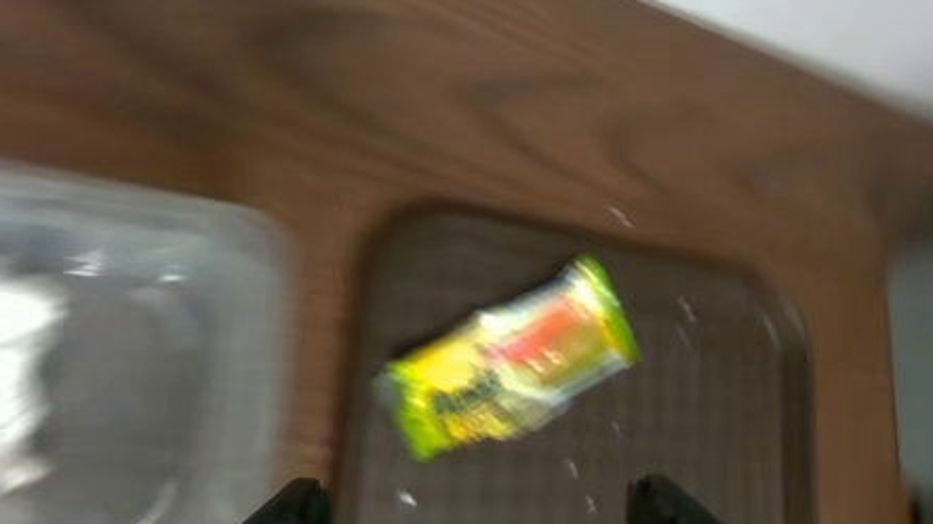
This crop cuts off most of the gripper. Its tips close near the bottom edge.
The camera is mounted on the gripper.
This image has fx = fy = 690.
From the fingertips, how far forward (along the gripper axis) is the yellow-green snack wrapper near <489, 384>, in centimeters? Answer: 21.0 cm
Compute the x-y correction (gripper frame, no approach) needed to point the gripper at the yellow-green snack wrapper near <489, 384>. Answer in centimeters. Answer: right 0.9 cm / down 12.8 cm
